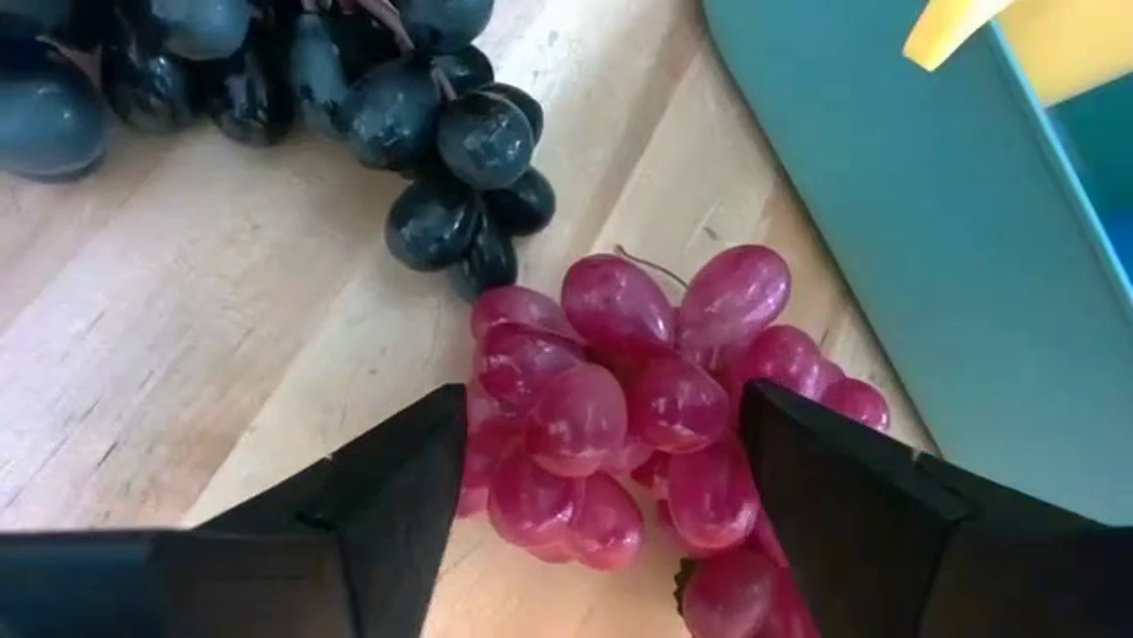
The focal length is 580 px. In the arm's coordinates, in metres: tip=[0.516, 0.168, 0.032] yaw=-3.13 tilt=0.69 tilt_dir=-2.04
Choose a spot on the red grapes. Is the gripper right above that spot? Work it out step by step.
Red grapes: at (657, 399)
Spot straight below the gripper: (619, 413)
Error right in the image ≈ 0.000 m
Error up in the image ≈ 0.001 m
Image right, in the arm's axes = (cos(yaw), sin(yaw)) = (cos(-3.13), sin(-3.13)) = (-1.000, -0.012)
Image up, in the arm's axes = (-sin(yaw), cos(yaw)) = (0.012, -1.000)
Move = error right × image right + error up × image up = 0.000 × (-1.000, -0.012) + 0.001 × (0.012, -1.000) = (0.000, -0.001) m
Goal = tip + move = (0.516, 0.168) + (0.000, -0.001) = (0.516, 0.167) m
Distance to move = √(0.000² + (-0.001)²) = 0.001 m
Lined up (within 0.02 m)? 0.001 < 0.02, so yes
